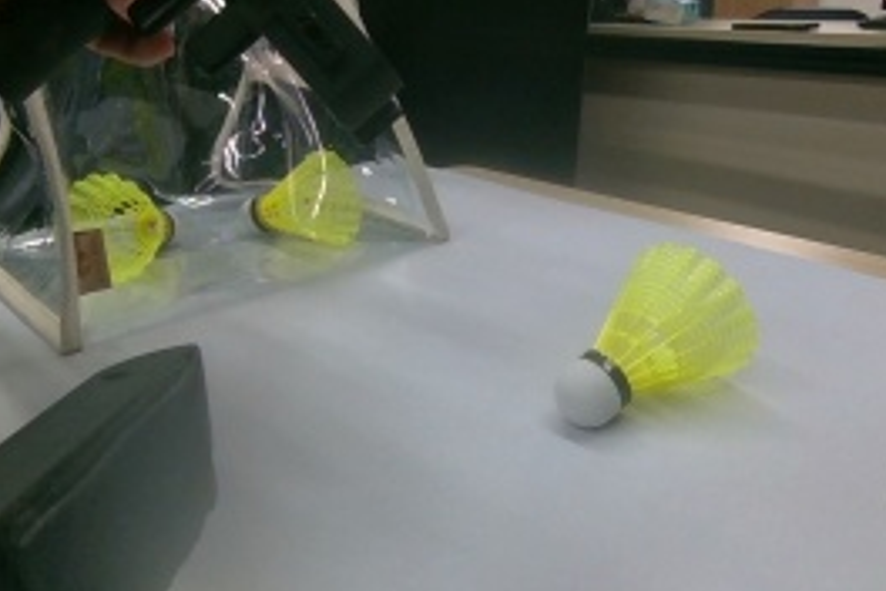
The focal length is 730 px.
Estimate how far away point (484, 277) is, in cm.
44.1
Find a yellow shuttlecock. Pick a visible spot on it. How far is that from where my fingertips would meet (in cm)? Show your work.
Where the fingertips would meet: at (545, 377), depth ≈ 11.2 cm
Yellow shuttlecock: at (679, 327), depth ≈ 29.1 cm
Ahead = object depth − fingertip depth = 29.1 − 11.2 = 17.9 cm
Right of the fingertips ≈ 6.8 cm
Down from the fingertips ≈ -0.7 cm
Straight-line distance = √(ahead² + right² + down²) = √(17.9² + 6.8² + (-0.7)²) = 19.2 cm
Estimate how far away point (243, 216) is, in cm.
48.9
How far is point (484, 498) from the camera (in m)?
0.250
